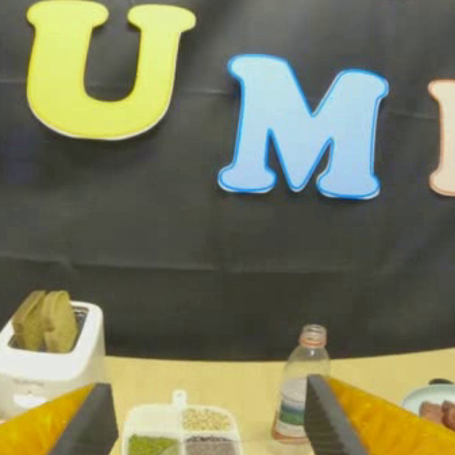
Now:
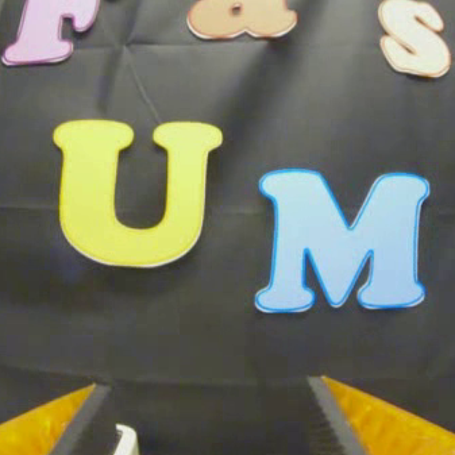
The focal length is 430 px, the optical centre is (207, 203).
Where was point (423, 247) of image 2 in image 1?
[380, 142]
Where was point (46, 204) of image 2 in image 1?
[13, 78]
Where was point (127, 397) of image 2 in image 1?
[86, 281]
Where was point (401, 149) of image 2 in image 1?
[365, 51]
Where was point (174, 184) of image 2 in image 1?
[145, 60]
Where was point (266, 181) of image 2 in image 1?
[235, 63]
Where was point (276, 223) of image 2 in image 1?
[242, 103]
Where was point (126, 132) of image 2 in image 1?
[101, 12]
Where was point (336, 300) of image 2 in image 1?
[296, 184]
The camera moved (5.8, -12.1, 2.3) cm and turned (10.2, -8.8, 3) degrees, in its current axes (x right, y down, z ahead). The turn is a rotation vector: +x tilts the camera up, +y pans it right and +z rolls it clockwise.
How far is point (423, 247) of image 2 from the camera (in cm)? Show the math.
Match in image 1: (380, 142)
Lens distortion: too large to triangulate
Estimated depth: about 78.5 cm
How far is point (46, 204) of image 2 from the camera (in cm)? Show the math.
Match in image 1: (13, 78)
Lens distortion: too large to triangulate
Estimated depth: about 86.4 cm
